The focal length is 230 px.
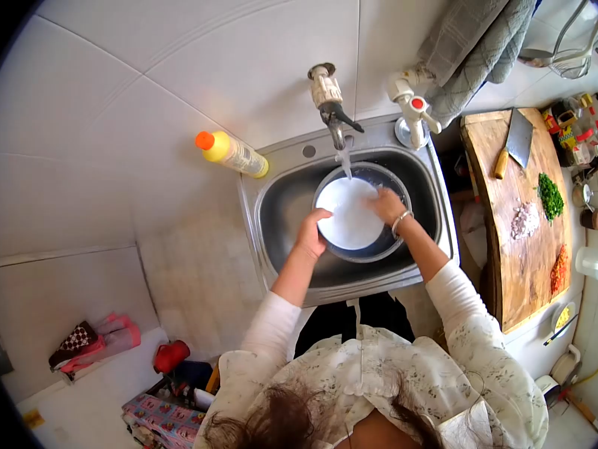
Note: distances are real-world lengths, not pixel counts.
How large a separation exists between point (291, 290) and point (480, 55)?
463 millimetres

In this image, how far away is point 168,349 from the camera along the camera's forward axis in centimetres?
137.6

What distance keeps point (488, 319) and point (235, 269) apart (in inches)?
57.59

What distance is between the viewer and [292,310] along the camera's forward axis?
401 millimetres

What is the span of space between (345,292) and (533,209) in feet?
1.977

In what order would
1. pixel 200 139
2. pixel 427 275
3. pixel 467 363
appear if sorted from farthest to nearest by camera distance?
1. pixel 427 275
2. pixel 200 139
3. pixel 467 363

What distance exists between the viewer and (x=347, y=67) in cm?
29.9

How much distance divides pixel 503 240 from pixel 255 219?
0.677 metres

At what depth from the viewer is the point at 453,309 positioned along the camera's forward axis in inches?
11.77

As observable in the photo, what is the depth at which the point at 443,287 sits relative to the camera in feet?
1.055

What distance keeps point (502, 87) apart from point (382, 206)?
0.613 meters

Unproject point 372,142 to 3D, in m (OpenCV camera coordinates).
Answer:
(0.168, -0.191, 0.492)

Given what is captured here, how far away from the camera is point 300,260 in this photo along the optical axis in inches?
17.02

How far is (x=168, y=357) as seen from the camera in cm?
132.7

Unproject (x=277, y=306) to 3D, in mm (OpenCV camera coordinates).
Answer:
(-40, 143, 387)

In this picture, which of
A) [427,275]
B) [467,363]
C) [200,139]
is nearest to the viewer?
[467,363]

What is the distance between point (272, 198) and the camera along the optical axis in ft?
2.038

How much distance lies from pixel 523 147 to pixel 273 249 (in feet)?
2.667

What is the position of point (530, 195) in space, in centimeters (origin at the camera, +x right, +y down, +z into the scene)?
(68.6, -8.8, 42.0)

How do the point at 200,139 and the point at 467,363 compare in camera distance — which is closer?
the point at 467,363

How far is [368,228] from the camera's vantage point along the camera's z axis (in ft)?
1.511
